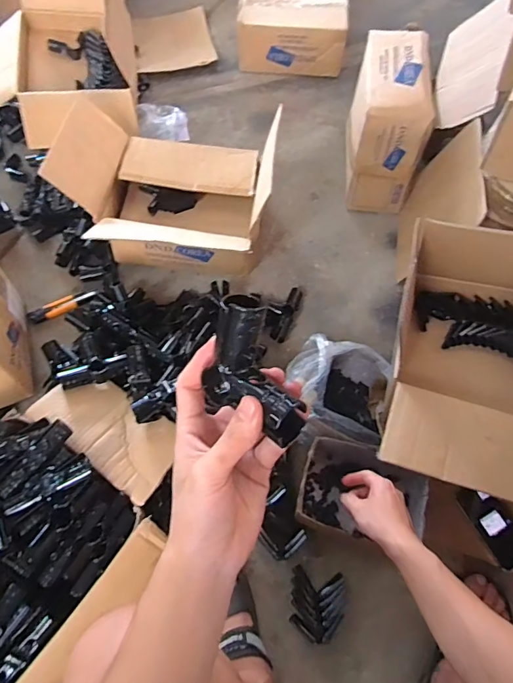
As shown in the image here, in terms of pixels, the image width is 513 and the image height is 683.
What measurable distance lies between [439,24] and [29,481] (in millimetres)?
1818

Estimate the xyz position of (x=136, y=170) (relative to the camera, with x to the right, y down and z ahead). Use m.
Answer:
(-0.278, -0.395, 1.028)

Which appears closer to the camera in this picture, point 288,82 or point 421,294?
point 421,294

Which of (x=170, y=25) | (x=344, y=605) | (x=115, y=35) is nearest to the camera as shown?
(x=344, y=605)

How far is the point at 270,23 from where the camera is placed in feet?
4.341

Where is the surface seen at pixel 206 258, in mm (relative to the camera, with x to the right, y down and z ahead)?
(-112, -184, 990)

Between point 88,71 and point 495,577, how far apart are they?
147.9 cm

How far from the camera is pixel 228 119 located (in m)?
1.341

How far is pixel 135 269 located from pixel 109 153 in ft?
0.861

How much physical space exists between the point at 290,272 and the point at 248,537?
32.36 inches

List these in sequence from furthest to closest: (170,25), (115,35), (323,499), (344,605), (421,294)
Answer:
(170,25)
(115,35)
(421,294)
(323,499)
(344,605)

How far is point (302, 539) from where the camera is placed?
2.523ft

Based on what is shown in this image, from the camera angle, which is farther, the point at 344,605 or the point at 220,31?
the point at 220,31

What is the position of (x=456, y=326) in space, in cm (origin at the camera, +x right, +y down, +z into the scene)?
(38.2, -2.8, 85.0)

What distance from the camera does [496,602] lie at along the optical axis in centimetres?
72.8

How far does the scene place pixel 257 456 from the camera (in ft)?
1.114

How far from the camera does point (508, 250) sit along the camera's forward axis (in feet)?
2.610

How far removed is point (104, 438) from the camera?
2.448 ft

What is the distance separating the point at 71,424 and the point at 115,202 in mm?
526

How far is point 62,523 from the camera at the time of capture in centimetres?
63.9

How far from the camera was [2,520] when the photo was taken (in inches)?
25.21

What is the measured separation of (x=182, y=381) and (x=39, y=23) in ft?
4.514
